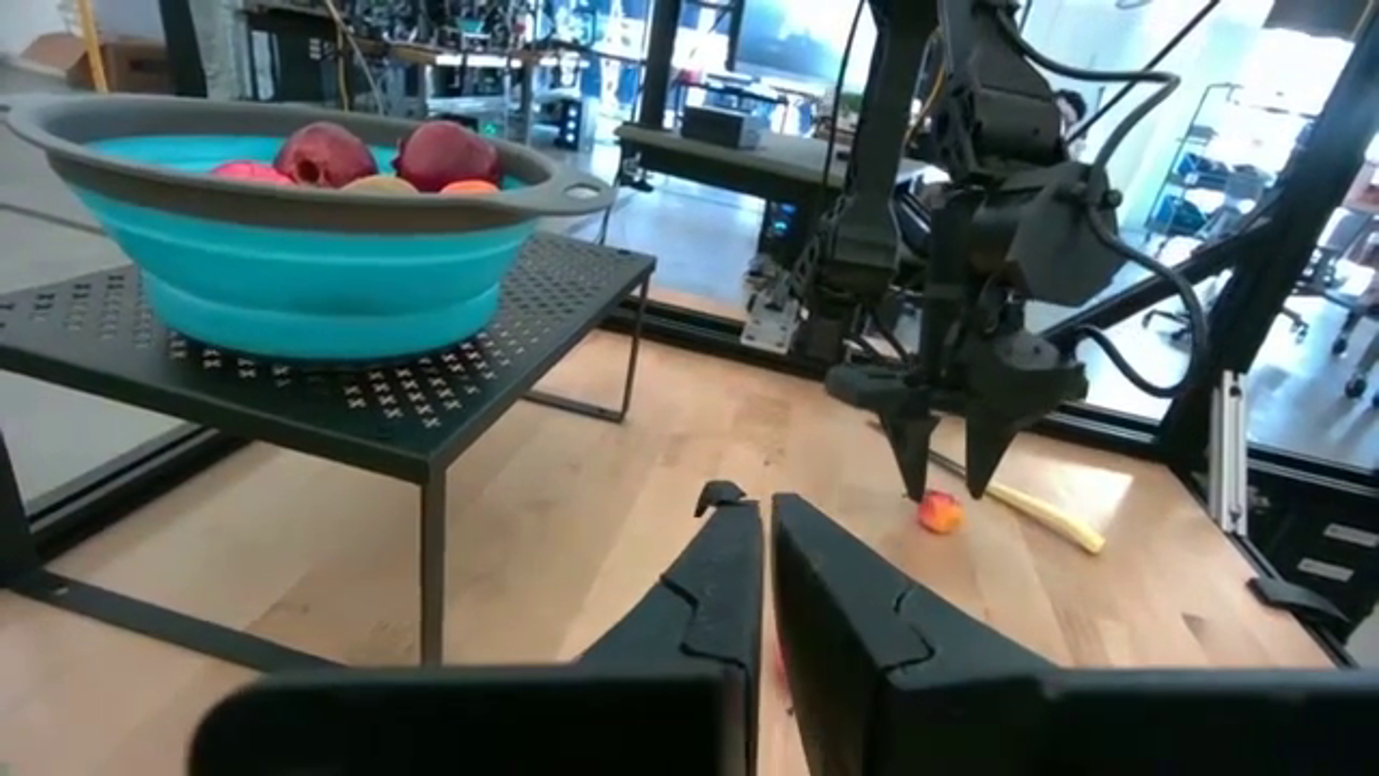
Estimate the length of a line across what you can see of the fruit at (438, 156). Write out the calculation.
Actual size ≈ 4.7 cm
Endpoints: (397, 156), (496, 156)
Size in the image = 496 − 397 = 99 px
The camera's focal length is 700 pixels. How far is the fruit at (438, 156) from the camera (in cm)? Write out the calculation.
Distance from the camera = focal length × actual size / size in the image = 700 × 4.7 / 99 = 33.2 cm
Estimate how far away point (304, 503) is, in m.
0.412
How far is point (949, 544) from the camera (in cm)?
49.3
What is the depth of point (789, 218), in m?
1.109
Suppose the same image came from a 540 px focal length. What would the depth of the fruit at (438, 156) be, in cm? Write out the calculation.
Distance from the camera = focal length × actual size / size in the image = 540 × 4.7 / 99 = 25.6 cm
